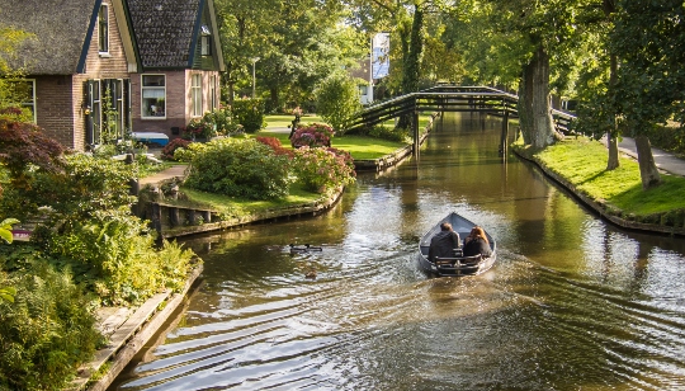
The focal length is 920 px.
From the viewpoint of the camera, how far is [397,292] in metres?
18.6

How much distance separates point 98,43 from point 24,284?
21.4 meters

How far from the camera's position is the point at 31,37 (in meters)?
29.7

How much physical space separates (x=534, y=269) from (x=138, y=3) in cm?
2680

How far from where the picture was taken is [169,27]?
41.3 m

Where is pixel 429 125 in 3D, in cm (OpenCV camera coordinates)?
(662, -536, 7000)

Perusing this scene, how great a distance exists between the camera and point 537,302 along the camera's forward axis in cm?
1791

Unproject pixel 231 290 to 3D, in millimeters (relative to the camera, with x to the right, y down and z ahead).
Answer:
(-2319, 1975, 19167)

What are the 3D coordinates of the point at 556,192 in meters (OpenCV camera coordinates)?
(8.11, -0.12, 34.88)

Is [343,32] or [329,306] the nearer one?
[329,306]

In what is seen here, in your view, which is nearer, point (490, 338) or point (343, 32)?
point (490, 338)

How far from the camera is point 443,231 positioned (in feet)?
68.4

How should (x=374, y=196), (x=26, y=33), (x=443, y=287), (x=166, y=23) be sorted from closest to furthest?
(x=443, y=287)
(x=26, y=33)
(x=374, y=196)
(x=166, y=23)

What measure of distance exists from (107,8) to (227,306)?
18943 mm

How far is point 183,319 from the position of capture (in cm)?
1702

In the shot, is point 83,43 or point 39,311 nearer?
point 39,311

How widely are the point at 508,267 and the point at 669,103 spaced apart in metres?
5.87

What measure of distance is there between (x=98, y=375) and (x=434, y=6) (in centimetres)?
4640

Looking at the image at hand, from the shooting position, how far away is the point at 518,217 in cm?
2846

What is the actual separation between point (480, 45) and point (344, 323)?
54.5 m

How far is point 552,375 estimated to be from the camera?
13.8 metres

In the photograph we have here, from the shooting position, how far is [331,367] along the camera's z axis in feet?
46.4

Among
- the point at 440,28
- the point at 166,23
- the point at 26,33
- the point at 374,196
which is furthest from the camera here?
the point at 440,28
